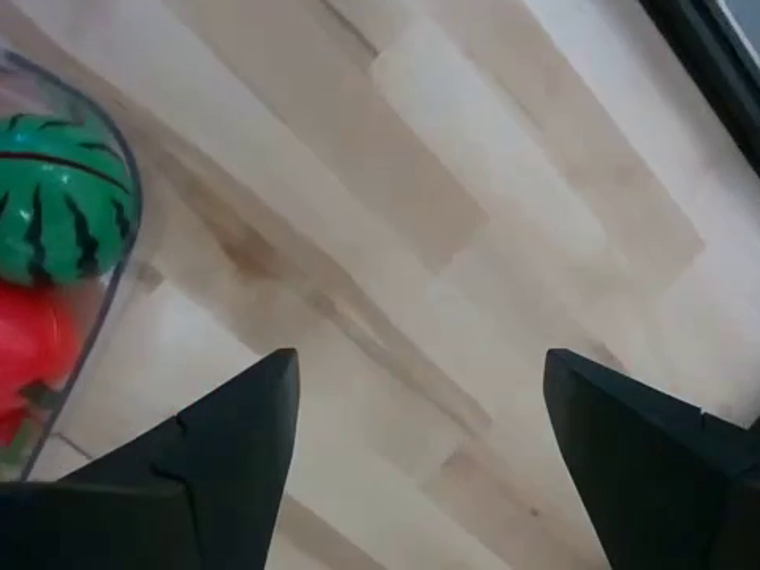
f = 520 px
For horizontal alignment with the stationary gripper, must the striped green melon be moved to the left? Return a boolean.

False

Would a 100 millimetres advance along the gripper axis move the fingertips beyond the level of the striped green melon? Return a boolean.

True

